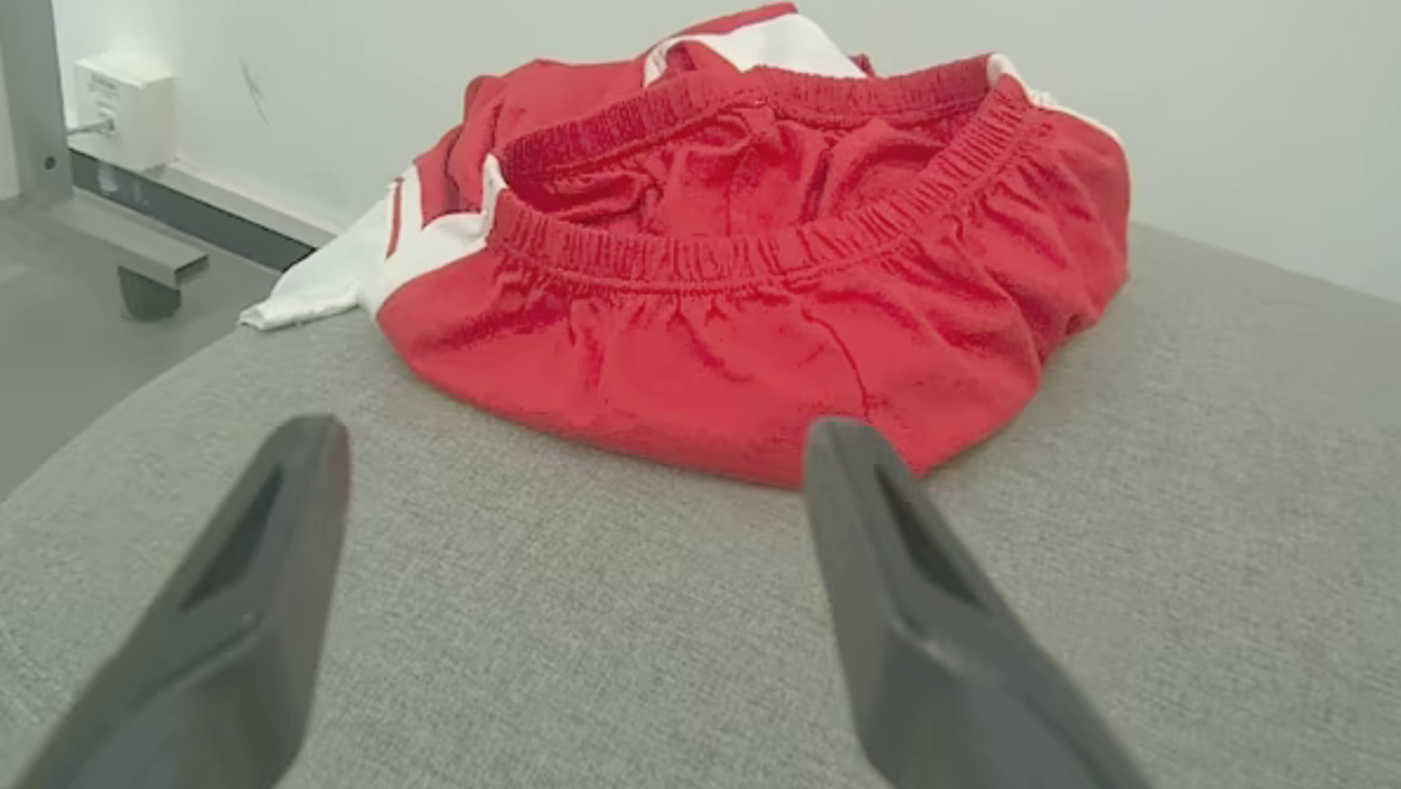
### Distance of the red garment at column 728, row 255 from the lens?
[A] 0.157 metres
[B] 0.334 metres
[B] 0.334 metres

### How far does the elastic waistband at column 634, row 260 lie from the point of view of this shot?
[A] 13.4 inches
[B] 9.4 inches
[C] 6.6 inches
[A] 13.4 inches

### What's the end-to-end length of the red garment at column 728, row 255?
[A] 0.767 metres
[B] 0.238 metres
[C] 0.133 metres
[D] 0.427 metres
[B] 0.238 metres

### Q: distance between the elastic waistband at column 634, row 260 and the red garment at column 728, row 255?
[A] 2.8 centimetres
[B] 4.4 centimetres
[A] 2.8 centimetres

